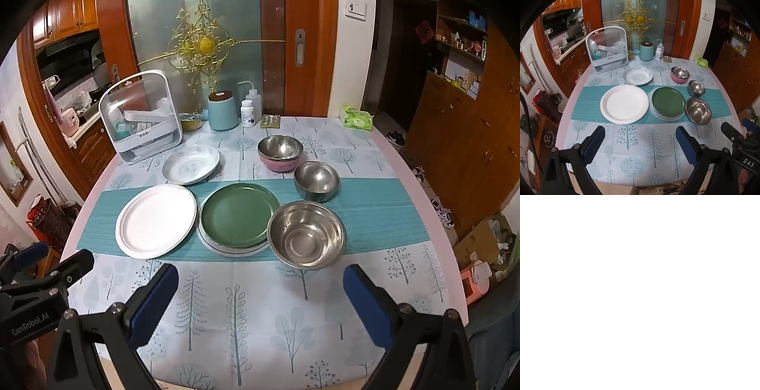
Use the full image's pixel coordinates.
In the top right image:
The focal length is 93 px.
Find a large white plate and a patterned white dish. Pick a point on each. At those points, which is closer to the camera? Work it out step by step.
Large white plate: at (624, 103), depth ≈ 43.7 cm
Patterned white dish: at (638, 75), depth ≈ 56.4 cm
Depths: 43.7 < 56.4
Closer to the camera: large white plate
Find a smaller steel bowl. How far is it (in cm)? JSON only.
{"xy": [696, 88], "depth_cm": 46.6}
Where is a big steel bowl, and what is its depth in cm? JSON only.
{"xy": [698, 110], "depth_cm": 40.8}
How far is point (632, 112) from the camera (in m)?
0.411
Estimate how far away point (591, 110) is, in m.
0.415
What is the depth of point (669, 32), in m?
0.598
